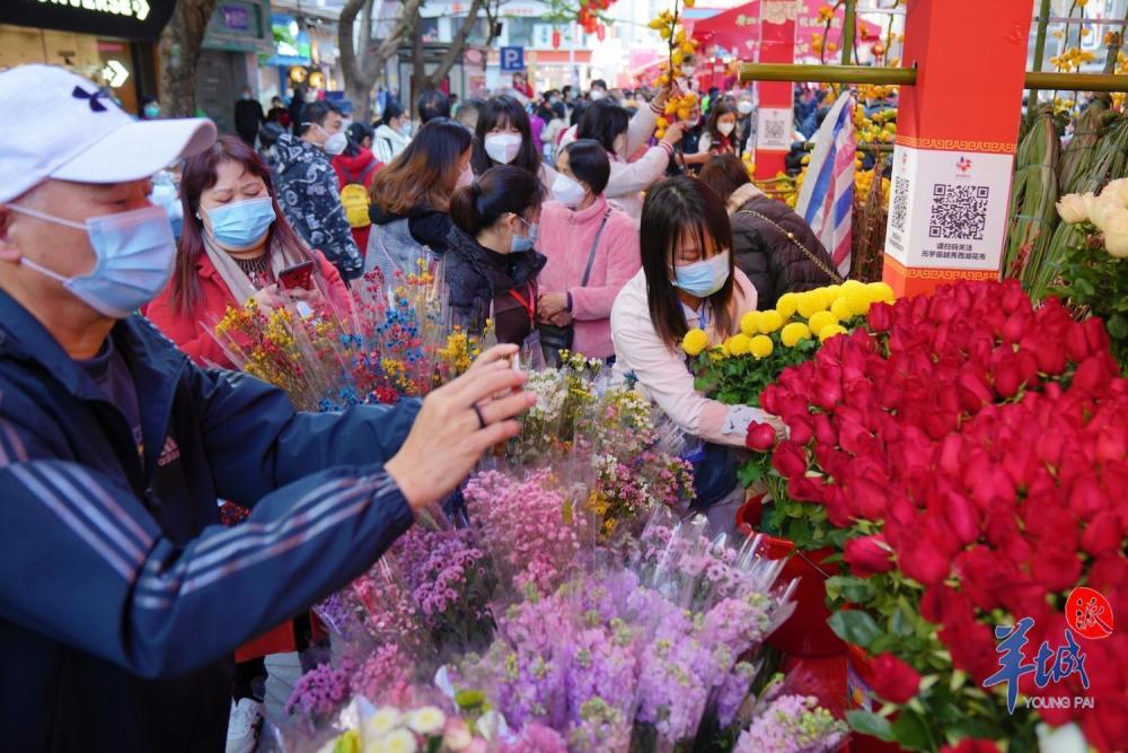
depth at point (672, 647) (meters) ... 1.599
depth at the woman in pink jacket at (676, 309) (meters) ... 2.318
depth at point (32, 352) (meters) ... 1.493
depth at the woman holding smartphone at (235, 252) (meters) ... 2.574
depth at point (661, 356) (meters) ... 2.309
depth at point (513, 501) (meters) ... 1.719
